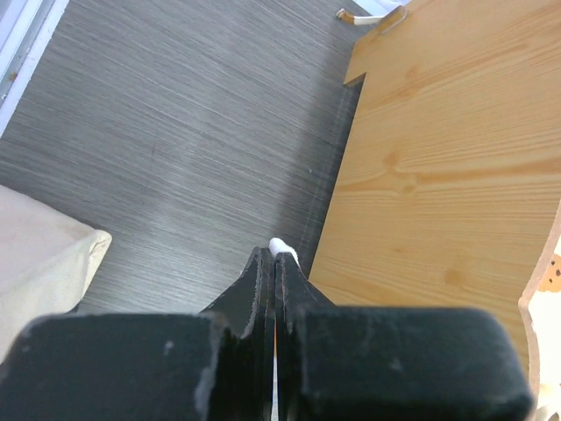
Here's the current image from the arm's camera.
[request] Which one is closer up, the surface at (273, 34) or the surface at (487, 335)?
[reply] the surface at (487, 335)
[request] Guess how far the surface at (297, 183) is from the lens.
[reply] about 0.397 m
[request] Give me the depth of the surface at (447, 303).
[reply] about 0.204 m
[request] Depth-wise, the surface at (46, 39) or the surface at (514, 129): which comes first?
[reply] the surface at (514, 129)
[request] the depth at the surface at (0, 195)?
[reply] about 0.262 m
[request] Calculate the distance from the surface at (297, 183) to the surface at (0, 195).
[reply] about 0.271 m
